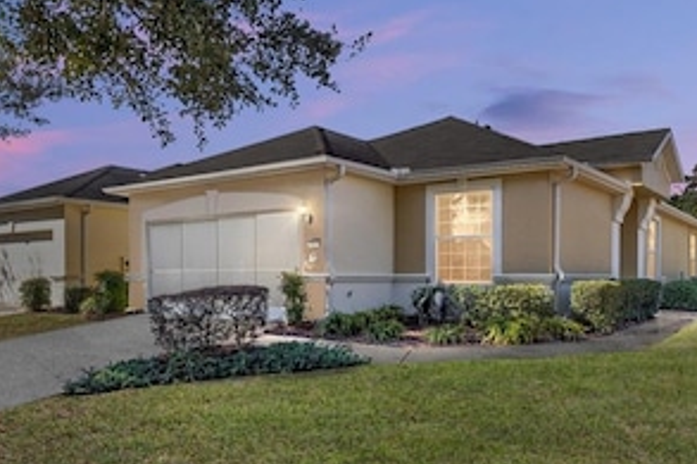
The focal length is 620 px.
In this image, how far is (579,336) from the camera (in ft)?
38.9

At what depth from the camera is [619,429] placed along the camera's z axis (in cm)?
549

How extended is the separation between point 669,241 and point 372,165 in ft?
49.5

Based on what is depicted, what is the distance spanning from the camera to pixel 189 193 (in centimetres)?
1716

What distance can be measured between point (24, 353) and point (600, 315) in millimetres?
11138

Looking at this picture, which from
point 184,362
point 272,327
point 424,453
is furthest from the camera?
point 272,327

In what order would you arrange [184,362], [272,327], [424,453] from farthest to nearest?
[272,327] > [184,362] > [424,453]

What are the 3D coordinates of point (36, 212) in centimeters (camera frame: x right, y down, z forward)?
(-1075, -51, 2271)

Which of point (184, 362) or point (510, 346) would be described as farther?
point (510, 346)

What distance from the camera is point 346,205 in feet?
47.4

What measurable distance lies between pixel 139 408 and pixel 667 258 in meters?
22.6

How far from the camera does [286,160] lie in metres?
14.5

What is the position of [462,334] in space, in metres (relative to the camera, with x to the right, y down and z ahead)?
(2.20, 1.98, 11.46)

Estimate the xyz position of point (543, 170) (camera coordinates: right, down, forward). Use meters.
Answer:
(4.44, -1.33, 13.82)

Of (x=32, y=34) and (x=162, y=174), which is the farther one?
(x=162, y=174)

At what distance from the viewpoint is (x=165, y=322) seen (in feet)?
33.4

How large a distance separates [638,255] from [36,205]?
2027 centimetres

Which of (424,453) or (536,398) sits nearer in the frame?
(424,453)

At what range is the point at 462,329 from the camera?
11.8 meters

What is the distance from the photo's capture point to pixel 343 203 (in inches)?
566

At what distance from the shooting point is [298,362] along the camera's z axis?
356 inches

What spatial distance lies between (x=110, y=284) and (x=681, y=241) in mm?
22643

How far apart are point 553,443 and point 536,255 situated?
932 cm
